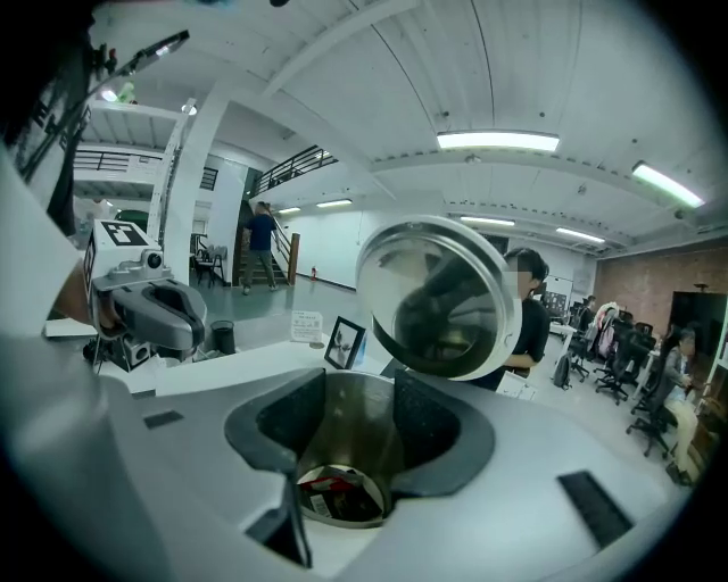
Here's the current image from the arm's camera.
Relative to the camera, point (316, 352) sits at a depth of 0.57 m.
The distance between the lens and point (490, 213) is 3.28 m.
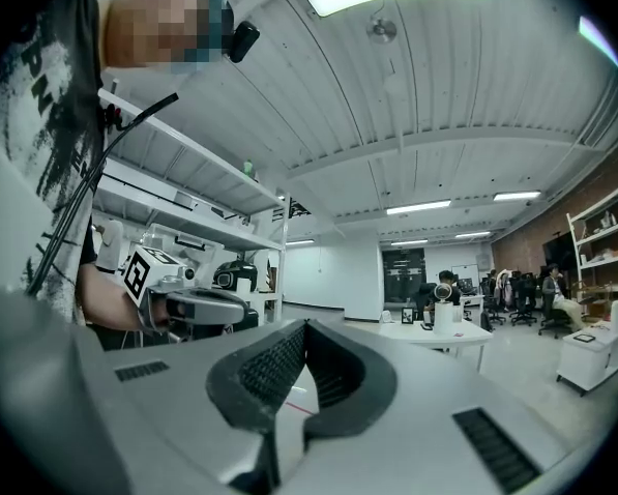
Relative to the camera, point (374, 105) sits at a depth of 1.26 m.
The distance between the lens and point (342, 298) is 4.88 m.
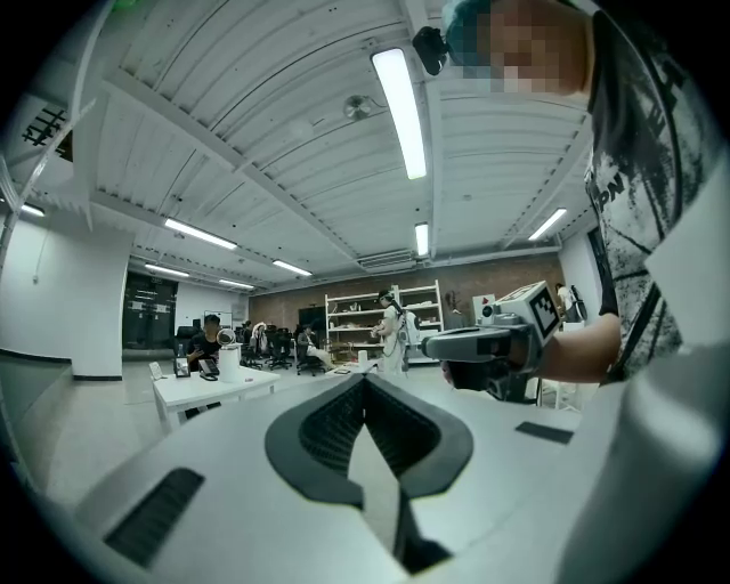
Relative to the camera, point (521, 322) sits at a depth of 0.17 m.
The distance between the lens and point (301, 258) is 4.33 m.
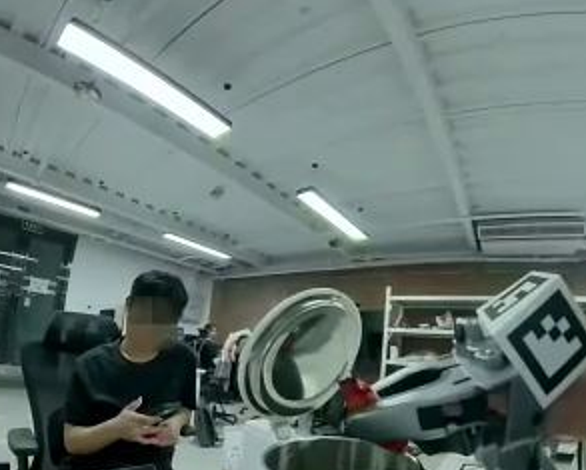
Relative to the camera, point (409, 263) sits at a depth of 4.25 m.
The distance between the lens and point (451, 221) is 3.37 m.
